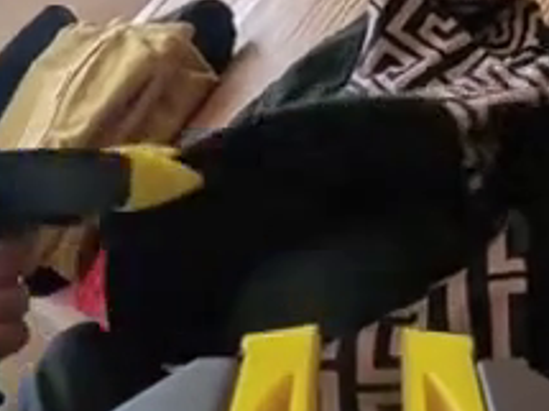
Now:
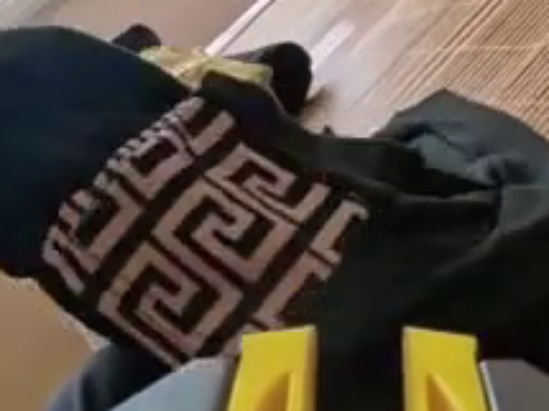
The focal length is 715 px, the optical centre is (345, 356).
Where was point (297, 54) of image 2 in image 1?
[218, 10]
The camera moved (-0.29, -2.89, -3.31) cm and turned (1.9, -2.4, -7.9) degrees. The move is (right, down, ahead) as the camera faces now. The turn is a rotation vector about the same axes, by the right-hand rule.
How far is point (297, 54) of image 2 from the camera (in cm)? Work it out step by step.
Match in image 1: (218, 10)
Lens distortion: too large to triangulate
Depth: about 83.3 cm
